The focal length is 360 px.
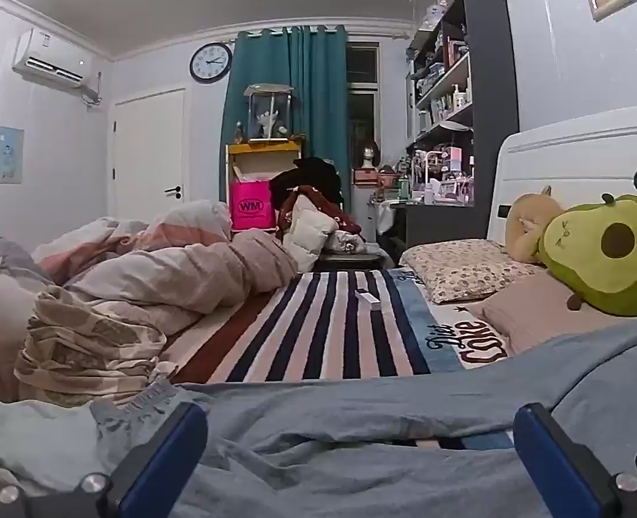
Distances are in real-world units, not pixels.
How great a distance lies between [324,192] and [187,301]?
5.318 feet

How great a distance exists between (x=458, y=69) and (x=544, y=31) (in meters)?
0.574

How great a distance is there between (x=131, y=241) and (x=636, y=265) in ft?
3.961

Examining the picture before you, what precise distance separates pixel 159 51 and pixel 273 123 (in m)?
1.614

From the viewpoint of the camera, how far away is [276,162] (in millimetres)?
3047

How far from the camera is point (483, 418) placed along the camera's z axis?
0.427m

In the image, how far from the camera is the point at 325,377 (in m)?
0.626

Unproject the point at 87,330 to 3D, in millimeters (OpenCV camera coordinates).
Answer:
(-417, 113, 541)

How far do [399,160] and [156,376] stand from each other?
2.914 m

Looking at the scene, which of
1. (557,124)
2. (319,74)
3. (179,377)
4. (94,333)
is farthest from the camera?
(319,74)

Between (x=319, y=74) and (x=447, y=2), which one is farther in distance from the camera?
(x=319, y=74)

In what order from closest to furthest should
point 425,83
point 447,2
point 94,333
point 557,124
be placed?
point 94,333 < point 557,124 < point 447,2 < point 425,83

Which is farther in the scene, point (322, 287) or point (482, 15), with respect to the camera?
point (482, 15)

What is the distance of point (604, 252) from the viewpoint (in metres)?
0.602

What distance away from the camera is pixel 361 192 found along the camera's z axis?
3.228 meters

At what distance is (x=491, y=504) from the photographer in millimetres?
255

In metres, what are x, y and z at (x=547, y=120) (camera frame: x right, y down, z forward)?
(0.960, -0.635, 1.255)

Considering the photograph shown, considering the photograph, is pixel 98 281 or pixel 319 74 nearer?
pixel 98 281

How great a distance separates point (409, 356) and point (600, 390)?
1.304ft

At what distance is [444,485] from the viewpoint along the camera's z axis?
1.049 ft

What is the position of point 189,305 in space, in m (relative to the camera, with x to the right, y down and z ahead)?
(-0.335, 0.112, 0.885)

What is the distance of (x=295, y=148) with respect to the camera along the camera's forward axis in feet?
9.628

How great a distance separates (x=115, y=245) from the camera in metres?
0.856
